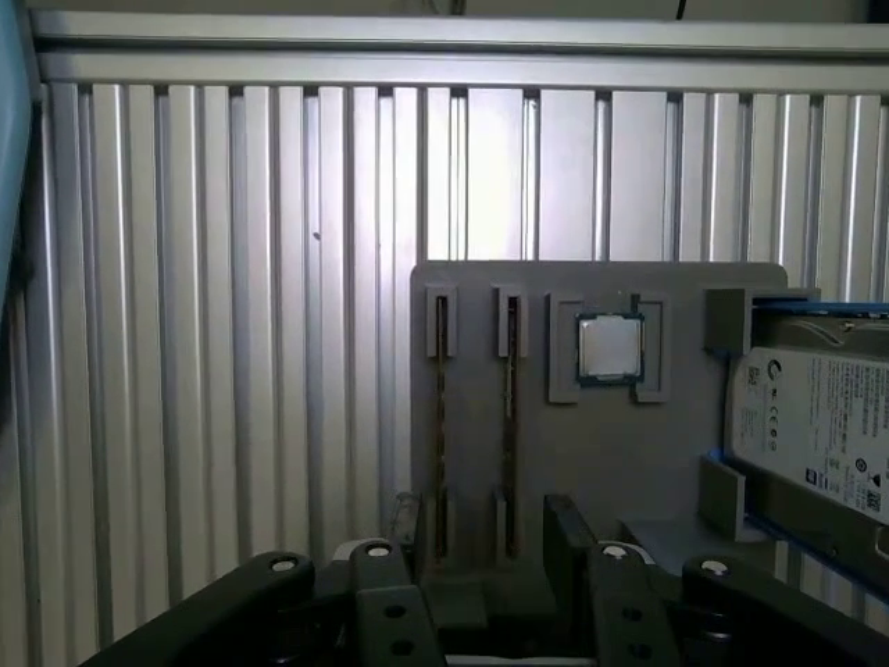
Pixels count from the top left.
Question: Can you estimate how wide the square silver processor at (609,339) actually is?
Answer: roughly 3.4 centimetres

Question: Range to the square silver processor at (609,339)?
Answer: The camera is 28.4 centimetres from the square silver processor at (609,339).

